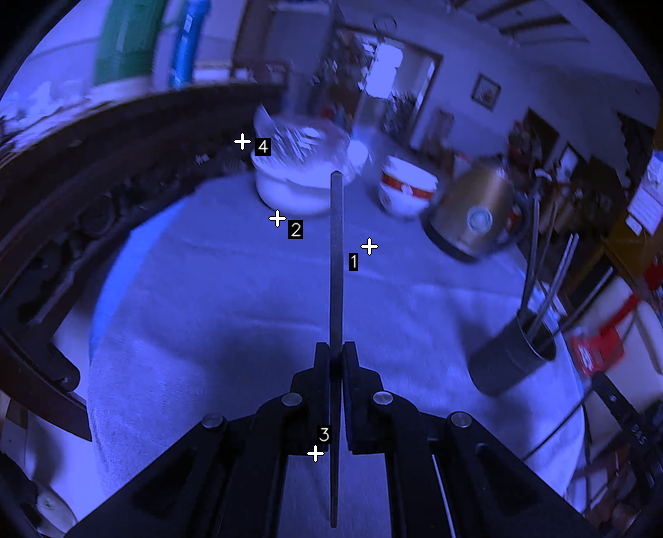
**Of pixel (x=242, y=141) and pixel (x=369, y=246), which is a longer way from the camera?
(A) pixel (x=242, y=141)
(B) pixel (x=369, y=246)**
A

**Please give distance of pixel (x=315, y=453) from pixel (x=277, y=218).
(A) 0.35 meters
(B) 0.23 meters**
A

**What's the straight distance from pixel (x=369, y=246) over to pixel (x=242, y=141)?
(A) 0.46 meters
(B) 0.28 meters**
A

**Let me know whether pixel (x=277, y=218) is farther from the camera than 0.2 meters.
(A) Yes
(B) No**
A

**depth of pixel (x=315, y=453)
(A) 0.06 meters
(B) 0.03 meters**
A

